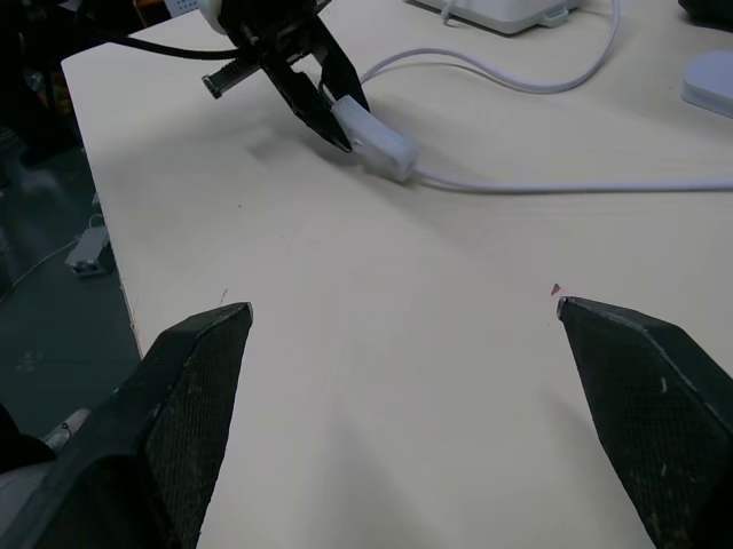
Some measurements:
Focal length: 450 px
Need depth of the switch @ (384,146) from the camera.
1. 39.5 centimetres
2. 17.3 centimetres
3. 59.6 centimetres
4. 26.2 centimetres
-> 4
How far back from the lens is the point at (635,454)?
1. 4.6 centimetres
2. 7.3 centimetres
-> 2
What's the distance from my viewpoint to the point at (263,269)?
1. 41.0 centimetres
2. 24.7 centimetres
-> 2
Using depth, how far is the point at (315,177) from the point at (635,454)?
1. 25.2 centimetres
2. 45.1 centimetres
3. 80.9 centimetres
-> 1
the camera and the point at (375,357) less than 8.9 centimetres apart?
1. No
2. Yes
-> 1
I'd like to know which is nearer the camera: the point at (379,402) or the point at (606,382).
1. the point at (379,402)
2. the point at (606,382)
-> 2
